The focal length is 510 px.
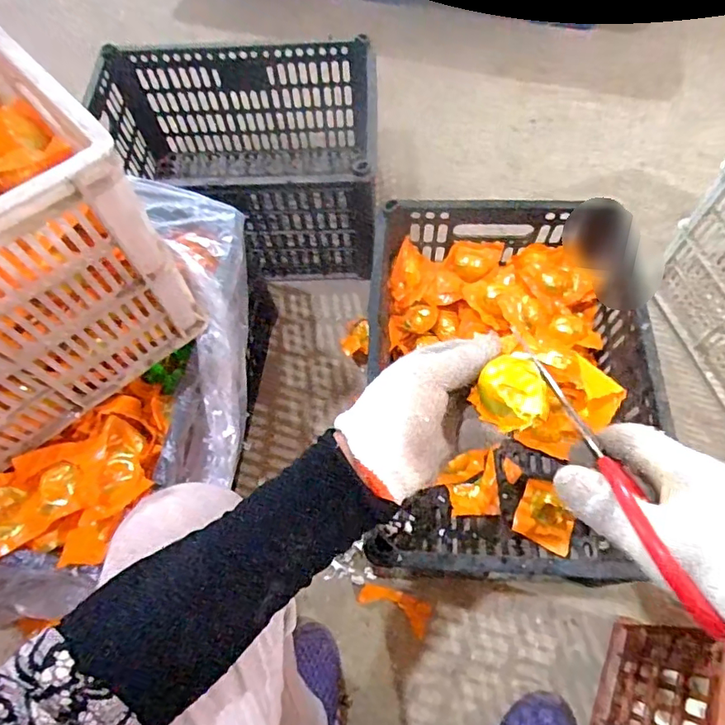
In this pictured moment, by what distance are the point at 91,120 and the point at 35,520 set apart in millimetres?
361

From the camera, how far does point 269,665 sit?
36.2 cm

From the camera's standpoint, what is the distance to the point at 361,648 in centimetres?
64.9

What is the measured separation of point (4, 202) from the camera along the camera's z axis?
0.334 m

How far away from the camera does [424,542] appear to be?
27.08 inches

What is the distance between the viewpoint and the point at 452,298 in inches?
28.51

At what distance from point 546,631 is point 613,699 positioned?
0.320ft

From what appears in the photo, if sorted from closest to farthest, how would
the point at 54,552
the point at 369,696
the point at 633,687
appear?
1. the point at 54,552
2. the point at 633,687
3. the point at 369,696

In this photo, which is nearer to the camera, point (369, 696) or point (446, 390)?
point (446, 390)

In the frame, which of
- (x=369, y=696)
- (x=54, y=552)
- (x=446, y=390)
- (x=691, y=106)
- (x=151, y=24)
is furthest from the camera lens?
(x=151, y=24)

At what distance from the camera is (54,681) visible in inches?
9.95

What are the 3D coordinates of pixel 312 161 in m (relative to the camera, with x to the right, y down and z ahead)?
(-0.099, -0.397, 1.014)

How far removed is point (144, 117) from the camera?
895mm

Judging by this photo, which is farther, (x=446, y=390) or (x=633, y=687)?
(x=633, y=687)

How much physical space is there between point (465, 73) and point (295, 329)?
68.6 cm

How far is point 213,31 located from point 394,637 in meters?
1.433

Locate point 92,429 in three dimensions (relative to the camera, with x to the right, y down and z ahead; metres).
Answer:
(-0.284, 0.071, 0.541)

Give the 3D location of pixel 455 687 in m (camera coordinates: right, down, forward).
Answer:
(0.114, 0.398, 0.629)

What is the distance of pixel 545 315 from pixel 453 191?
1.321 feet

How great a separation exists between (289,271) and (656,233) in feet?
2.078

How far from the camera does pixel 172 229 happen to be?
639mm

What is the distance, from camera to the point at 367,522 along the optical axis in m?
0.326

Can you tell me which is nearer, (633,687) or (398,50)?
(633,687)
